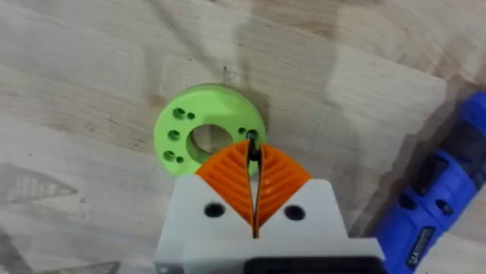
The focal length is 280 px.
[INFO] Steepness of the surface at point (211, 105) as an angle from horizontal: 4 deg
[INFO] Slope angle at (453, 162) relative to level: 37 deg
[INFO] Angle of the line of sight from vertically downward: 29 deg
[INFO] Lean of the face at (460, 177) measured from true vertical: 74 deg
